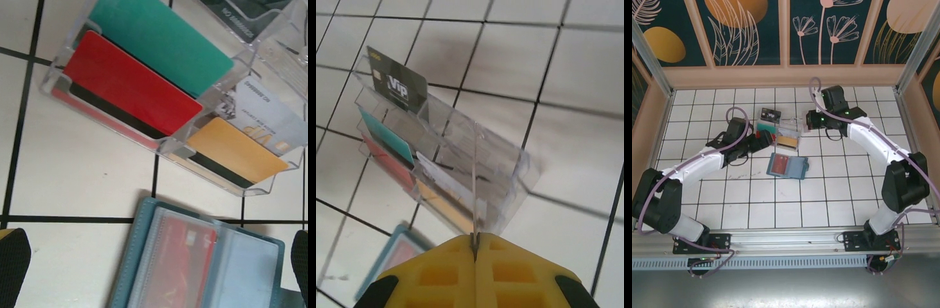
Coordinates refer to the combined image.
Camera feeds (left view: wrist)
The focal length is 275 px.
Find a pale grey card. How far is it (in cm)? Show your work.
Position in the image: (268, 114)
Edges: (253, 139), (282, 102)
Apparent size = √((282 - 253)² + (139 - 102)²) = 47 px
Actual size ≈ 3.6 cm
Distance = focal length × actual size / apparent size = 275 × 3.6 / 47 = 21.1 cm
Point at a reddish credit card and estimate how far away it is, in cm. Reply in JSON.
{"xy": [176, 250], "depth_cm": 20.2}
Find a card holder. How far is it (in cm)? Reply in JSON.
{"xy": [132, 257], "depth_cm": 19.1}
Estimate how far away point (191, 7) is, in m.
0.248
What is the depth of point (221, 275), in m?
0.223
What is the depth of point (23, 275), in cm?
9.1
